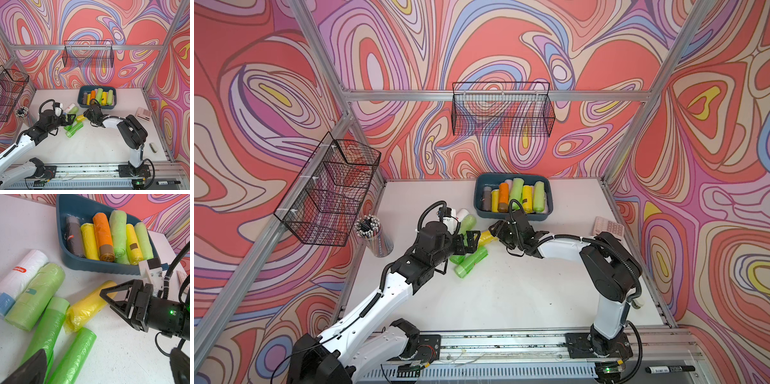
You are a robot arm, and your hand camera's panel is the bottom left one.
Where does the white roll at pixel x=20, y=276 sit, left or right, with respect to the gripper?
left
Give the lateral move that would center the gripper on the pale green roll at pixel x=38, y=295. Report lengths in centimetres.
left by 13.1 cm
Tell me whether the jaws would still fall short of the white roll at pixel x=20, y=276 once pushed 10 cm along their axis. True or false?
true
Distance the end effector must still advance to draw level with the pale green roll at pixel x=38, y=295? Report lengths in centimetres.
14.2 cm
